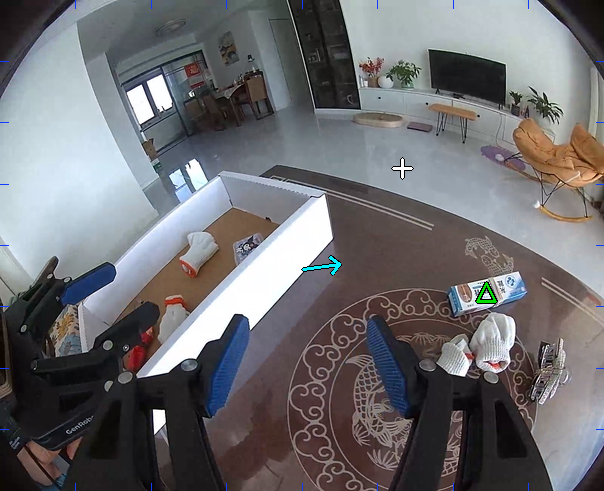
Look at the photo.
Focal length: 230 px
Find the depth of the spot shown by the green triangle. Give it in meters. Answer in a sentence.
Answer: It's about 0.30 metres away.
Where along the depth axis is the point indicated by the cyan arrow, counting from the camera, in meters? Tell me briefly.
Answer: Depth: 0.44 metres.
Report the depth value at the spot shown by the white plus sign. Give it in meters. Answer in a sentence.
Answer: It's 1.64 metres away.
